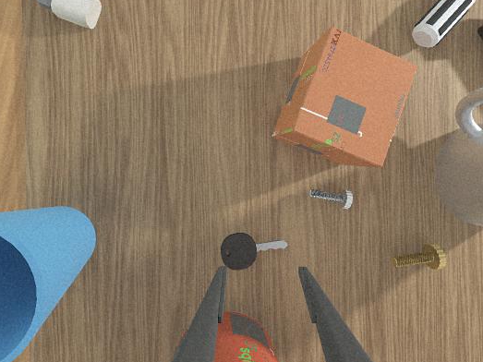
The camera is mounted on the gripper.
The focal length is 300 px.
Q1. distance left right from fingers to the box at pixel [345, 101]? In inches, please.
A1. right by 1.9 in

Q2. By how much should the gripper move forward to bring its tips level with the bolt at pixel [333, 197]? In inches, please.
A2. 2.5 in

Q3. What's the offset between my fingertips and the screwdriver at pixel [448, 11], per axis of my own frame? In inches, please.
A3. right by 5.6 in, up by 6.0 in and forward by 3.8 in

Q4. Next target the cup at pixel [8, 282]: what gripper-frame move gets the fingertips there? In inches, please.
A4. left by 5.9 in, down by 0.6 in and forward by 0.3 in

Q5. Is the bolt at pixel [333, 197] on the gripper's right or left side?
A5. right

